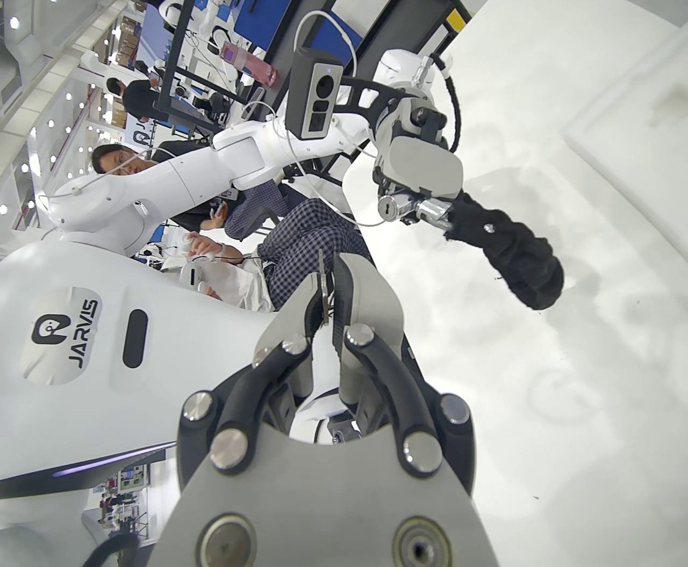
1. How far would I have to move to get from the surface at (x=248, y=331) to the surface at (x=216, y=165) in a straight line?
roughly 29.6 cm
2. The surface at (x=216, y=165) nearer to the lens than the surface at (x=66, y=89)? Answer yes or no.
yes
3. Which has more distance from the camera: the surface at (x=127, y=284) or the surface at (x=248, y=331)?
the surface at (x=248, y=331)
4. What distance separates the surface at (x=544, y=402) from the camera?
roughly 34.9 cm
